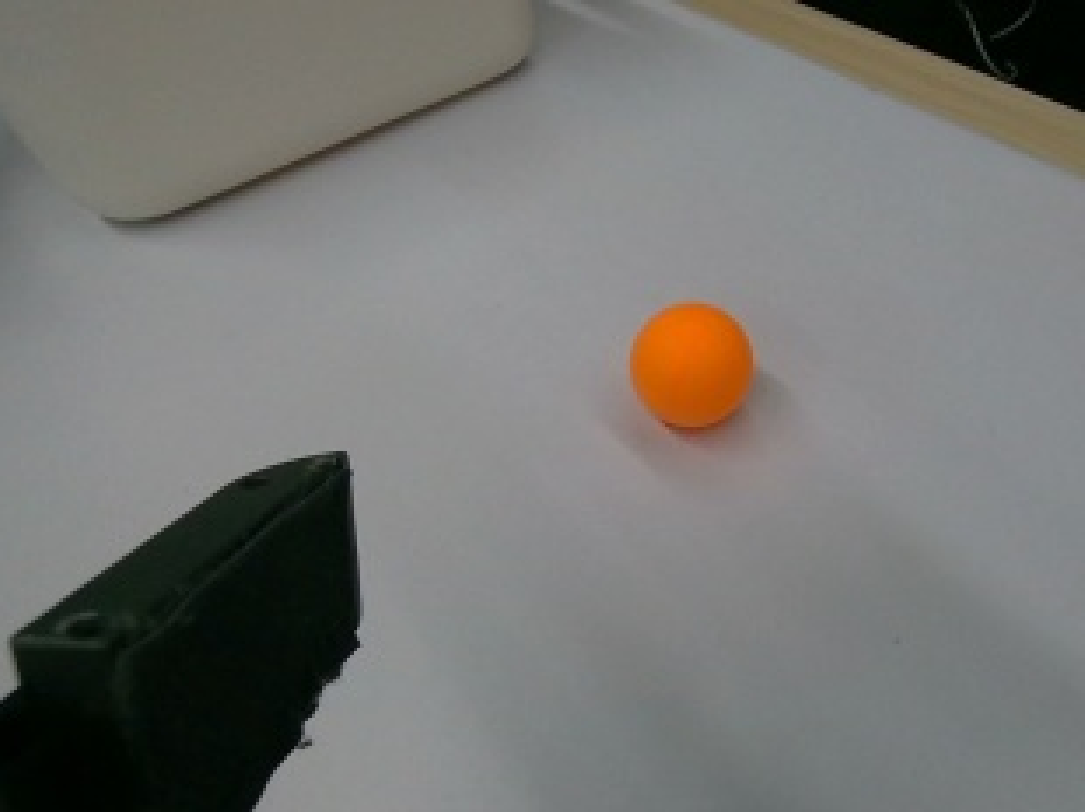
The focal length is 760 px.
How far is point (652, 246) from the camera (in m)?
0.320
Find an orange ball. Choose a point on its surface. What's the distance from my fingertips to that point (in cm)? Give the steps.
Where the fingertips would meet: at (710, 464), depth ≈ 11.2 cm
Orange ball: at (691, 351), depth ≈ 23.1 cm
Ahead = object depth − fingertip depth = 23.1 − 11.2 = 11.9 cm
Right of the fingertips ≈ 0.4 cm
Down from the fingertips ≈ -2.7 cm
Straight-line distance = √(ahead² + right² + down²) = √(11.9² + 0.4² + (-2.7)²) = 12.2 cm
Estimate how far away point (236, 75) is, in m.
0.319
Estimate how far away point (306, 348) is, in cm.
28.7
